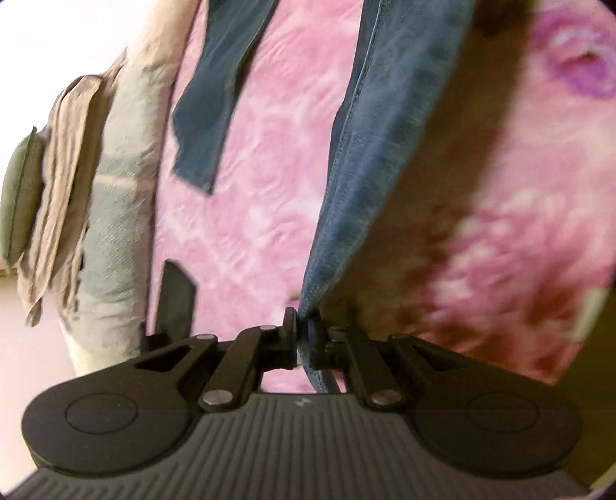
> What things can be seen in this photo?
A black gripper, blue denim fabric, a pink patterned blanket, a small dark object, and some beige, grey and green fabric items.
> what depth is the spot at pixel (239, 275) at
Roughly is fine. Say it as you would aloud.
thirty-four centimetres
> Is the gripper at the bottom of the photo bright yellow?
No, the gripper is black.
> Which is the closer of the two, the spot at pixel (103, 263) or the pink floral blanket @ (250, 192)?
the pink floral blanket @ (250, 192)
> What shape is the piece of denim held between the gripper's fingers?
It is a long strip that narrows to a thin end at the gripper's fingers.
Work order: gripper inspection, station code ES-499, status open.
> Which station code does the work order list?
The work order lists station code ES-499.
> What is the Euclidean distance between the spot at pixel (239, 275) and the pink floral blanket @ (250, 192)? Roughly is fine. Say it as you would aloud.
ten centimetres
